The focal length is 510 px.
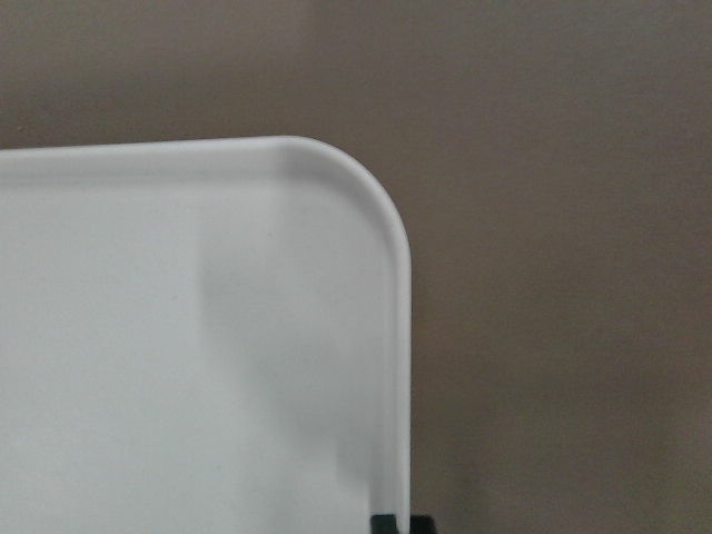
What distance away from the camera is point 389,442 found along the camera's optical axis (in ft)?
0.562

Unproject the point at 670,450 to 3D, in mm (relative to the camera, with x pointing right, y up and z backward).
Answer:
(111, -66, -182)

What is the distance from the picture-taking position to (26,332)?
18.5 centimetres

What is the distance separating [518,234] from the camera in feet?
0.608

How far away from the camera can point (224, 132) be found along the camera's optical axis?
214 mm

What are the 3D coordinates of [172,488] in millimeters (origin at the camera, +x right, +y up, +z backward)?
(-65, -79, -181)

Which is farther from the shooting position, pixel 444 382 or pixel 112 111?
pixel 112 111

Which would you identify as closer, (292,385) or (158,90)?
(292,385)

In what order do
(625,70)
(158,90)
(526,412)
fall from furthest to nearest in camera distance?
1. (158,90)
2. (526,412)
3. (625,70)

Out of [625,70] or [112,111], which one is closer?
[625,70]

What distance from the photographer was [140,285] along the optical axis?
0.180 m

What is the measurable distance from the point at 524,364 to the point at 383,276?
6.7 cm

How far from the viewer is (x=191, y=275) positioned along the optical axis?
0.584ft

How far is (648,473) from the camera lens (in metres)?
0.186

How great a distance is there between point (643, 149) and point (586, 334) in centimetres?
6.6

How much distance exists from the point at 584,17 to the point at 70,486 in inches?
9.46

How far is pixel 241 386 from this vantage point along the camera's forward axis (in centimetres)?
17.6

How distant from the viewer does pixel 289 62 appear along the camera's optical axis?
0.200 m

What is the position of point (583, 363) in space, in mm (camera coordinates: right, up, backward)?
(82, -35, -186)

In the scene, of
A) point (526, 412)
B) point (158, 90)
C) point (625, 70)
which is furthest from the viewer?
point (158, 90)

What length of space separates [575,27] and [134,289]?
173mm

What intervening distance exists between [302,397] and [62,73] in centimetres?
18.5

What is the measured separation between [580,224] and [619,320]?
3.7 centimetres
